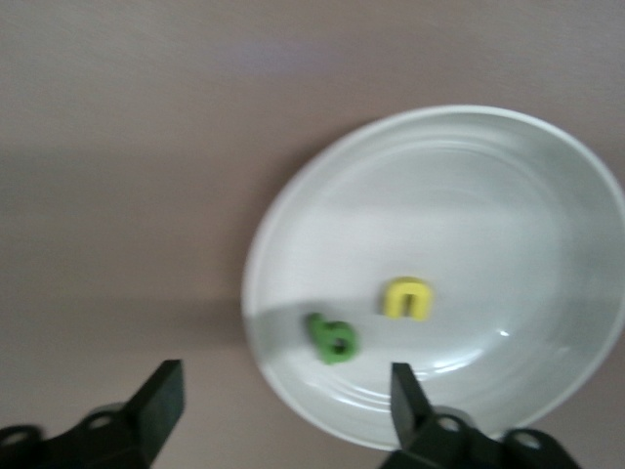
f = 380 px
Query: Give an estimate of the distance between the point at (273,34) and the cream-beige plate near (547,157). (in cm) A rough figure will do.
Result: approx 14 cm
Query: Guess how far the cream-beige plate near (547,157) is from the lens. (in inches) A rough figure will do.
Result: The cream-beige plate near (547,157) sits about 7 in away.
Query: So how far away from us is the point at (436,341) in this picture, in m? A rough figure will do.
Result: Estimated at 0.22 m.
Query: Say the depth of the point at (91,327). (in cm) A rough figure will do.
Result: Roughly 22 cm from the viewpoint.
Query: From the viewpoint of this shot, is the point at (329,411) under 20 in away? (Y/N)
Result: Y
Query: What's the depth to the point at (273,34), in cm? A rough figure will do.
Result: Close to 17 cm.
